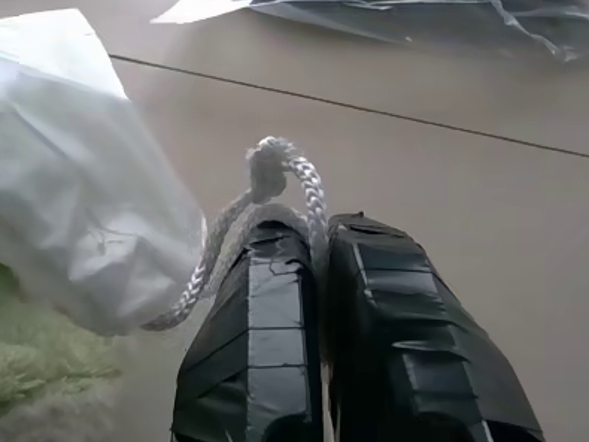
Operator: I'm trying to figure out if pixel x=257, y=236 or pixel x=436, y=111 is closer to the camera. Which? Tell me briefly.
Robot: That would be pixel x=257, y=236.
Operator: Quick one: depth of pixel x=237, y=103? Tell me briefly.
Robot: Estimated at 235 mm.
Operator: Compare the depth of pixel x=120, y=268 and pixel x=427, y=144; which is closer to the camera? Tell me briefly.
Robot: The nearer one is pixel x=120, y=268.
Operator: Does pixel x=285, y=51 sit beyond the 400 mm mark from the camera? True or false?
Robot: False
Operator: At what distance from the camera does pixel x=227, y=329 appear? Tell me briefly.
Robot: Approximately 64 mm.
